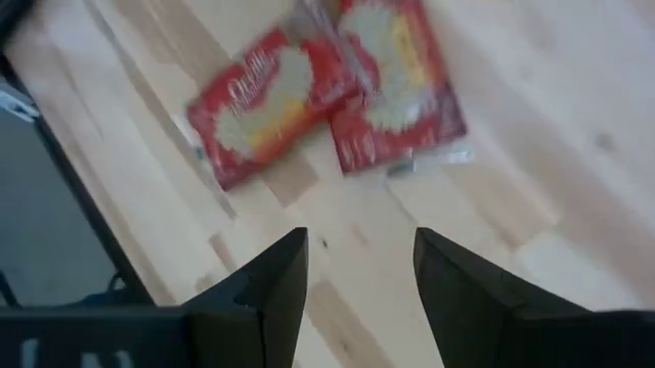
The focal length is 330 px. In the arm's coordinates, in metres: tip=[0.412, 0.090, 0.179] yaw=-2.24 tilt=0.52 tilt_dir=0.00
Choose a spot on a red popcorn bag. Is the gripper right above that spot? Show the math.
Red popcorn bag: pixel (276, 92)
Going straight down, the gripper lands at: (415, 214)
Gap right in the picture ≈ -0.120 m
Gap up in the picture ≈ 0.112 m
Picture right, in the arm's axes = (cos(yaw), sin(yaw)) = (cos(-2.24), sin(-2.24)) = (-0.620, -0.784)
Picture up, in the arm's axes = (-sin(yaw), cos(yaw)) = (0.784, -0.620)
Move = gap right × picture right + gap up × picture up = -0.120 × (-0.620, -0.784) + 0.112 × (0.784, -0.620) = (0.162, 0.025) m
New position = tip + move = (0.412, 0.090) + (0.162, 0.025) = (0.574, 0.115) m
Length of the move = √(0.162² + 0.025²) = 0.164 m
Lined up (within 0.02 m)? 0.164 ≥ 0.02, so no
